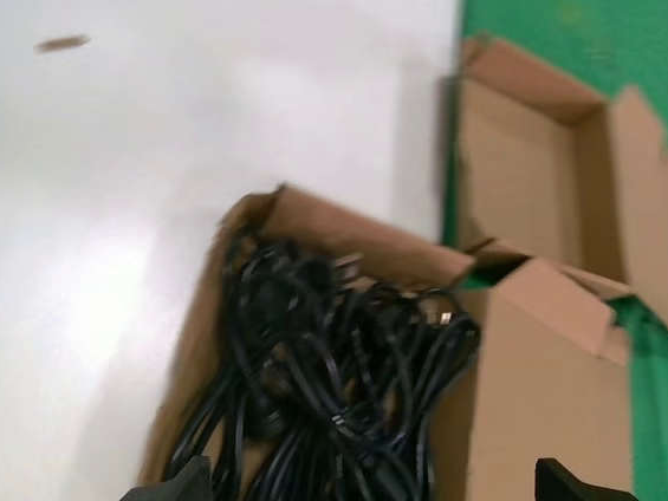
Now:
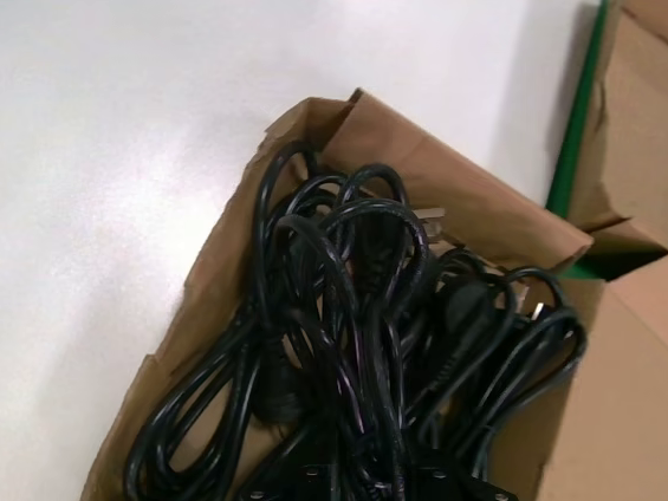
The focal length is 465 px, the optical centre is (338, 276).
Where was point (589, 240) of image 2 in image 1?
[471, 259]
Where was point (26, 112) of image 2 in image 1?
[27, 239]
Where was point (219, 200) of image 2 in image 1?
[190, 280]
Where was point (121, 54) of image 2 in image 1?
[92, 180]
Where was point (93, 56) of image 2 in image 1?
[71, 185]
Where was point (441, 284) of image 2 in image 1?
[369, 311]
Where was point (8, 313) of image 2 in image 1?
[41, 398]
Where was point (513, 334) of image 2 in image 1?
[428, 340]
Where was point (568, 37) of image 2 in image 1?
[434, 103]
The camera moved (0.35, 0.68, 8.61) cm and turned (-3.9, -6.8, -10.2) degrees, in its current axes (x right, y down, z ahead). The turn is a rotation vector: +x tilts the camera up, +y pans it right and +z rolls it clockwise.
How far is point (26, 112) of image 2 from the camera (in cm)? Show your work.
Match in image 1: (27, 239)
Lens distortion: small
With the camera's turn undone = (27, 239) rotated by (3.9, 6.8, 10.2) degrees = (111, 164)
Parallax in x = 111 - 26 = 85 px
Pixels from centre = 111 - 338 = -227 px
Depth = (focal length * move right - pixels from centre * move ahead) / parallax = (465 * 0.35 - (-227) * 8.61) / 85 = (162.75 - (-1954.47)) / 85 = 2117.22 / 85 = 24.9 cm
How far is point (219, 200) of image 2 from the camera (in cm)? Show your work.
Match in image 1: (190, 280)
Lens distortion: small
With the camera's turn undone = (190, 280) rotated by (3.9, 6.8, 10.2) degrees = (253, 228)
Parallax in x = 253 - 219 = 34 px
Pixels from centre = 253 - 338 = -85 px
Depth = (focal length * move right - pixels from centre * move ahead) / parallax = (465 * 0.35 - (-85) * 8.61) / 34 = (162.75 - (-731.85)) / 34 = 894.6 / 34 = 26.3 cm
